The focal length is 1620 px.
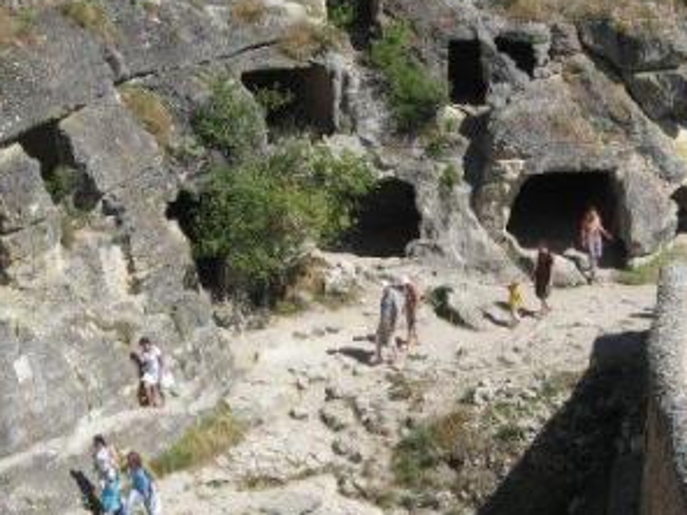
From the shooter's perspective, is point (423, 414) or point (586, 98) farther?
point (586, 98)

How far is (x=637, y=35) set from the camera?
24485mm

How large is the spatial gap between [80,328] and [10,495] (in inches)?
93.4

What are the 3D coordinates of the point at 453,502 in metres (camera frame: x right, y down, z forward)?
(1.27, 2.83, 18.61)

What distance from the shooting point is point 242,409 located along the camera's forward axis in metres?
19.4

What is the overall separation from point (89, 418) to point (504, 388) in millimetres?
4961

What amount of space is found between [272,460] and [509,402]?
9.60 ft

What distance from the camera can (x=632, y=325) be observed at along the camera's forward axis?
2102 centimetres

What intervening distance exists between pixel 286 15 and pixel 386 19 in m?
1.68

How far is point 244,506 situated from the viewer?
17999mm

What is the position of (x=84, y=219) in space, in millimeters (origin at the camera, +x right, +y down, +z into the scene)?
(-3131, -461, 19789)

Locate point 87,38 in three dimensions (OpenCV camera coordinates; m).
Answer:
(-3.21, -2.74, 20.53)

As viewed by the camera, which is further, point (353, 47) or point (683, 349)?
point (353, 47)

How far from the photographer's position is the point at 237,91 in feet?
72.3

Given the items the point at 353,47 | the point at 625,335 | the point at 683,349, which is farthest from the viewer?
the point at 353,47

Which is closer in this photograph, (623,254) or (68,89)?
(68,89)

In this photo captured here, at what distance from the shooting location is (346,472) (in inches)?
741

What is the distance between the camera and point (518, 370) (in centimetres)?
1977

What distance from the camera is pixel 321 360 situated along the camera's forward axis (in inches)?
806

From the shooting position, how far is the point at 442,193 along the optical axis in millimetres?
23422

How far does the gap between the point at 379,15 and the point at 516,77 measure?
2291 millimetres

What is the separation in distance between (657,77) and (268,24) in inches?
237

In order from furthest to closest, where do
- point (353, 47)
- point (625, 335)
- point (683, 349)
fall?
point (353, 47) → point (625, 335) → point (683, 349)
